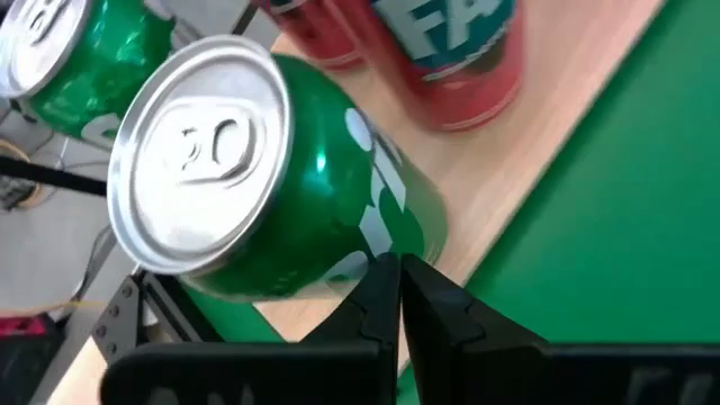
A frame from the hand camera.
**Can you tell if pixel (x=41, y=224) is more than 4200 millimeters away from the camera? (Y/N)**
N.

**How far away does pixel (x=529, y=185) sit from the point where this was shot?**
~168 millimeters.

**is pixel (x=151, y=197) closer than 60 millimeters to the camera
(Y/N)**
N.

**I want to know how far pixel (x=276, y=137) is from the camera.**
~84 millimeters.

